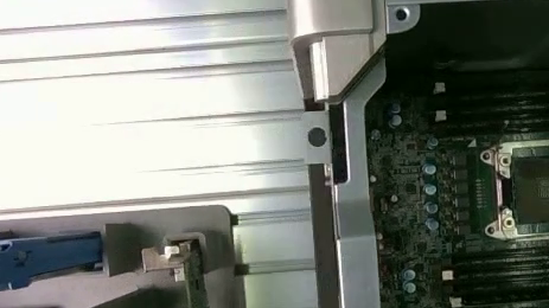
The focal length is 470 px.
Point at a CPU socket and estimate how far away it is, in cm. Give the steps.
Location: (548, 186)
Edge pixels: (542, 139), (548, 236)
Size in pixels = √((548 - 542)² + (236 - 139)²) = 97 px
Real size ≈ 7.4 cm
Depth = focal length · real size / size in pixels = 470 · 7.4 / 97 = 35.9 cm
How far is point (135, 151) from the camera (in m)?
0.37
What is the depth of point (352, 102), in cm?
21.8
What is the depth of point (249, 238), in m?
0.37
